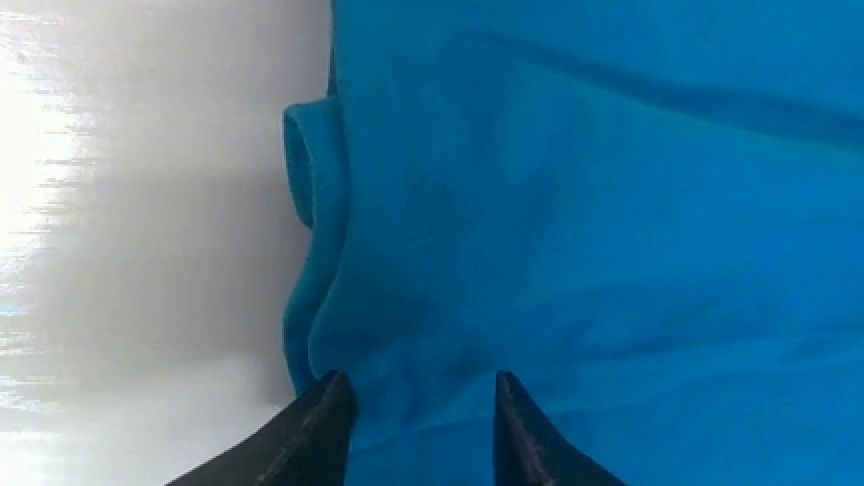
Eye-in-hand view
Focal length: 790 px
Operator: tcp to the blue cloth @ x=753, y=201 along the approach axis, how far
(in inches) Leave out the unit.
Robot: 2.0
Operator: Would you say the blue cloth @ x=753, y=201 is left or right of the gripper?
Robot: right
